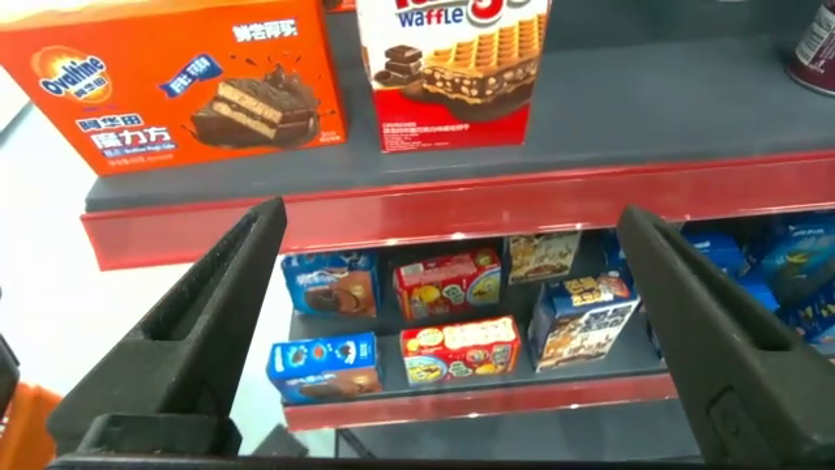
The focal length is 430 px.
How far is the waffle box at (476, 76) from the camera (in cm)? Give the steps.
Physical size ≈ 9.6 cm
Edge pixels: (369, 76), (536, 76)
Size in pixels = 536 - 369 = 167 px
Depth = focal length · physical size / size in pixels = 430 · 9.6 / 167 = 24.7 cm
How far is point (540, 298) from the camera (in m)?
0.52
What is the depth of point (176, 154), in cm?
28.5
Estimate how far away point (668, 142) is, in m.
0.29
